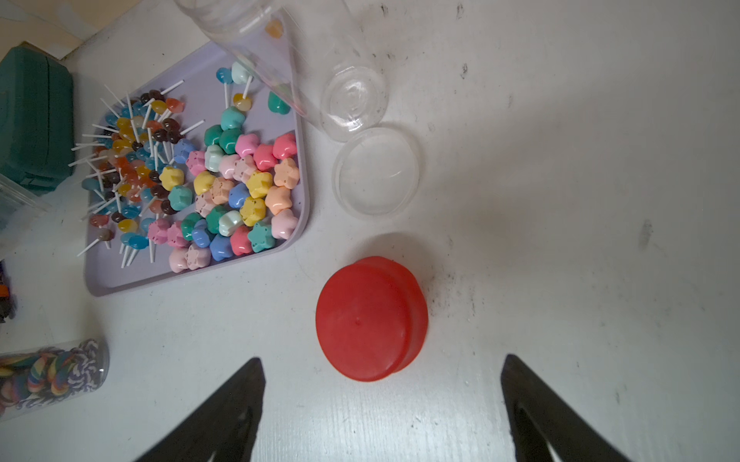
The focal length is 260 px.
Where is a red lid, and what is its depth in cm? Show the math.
Pixel: (370, 317)
Edge pixels: (319, 342), (424, 296)
Size in the image = √((424 − 319)² + (342 − 296)²) = 115 px
Real size ≈ 7.2 cm
Distance = focal length × real size ÷ size in the image = 260 × 7.2 ÷ 115 = 16.3 cm
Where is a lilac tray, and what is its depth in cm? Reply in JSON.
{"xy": [131, 276], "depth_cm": 28.4}
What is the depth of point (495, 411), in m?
0.151
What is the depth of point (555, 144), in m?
0.159
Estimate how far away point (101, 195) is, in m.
0.315
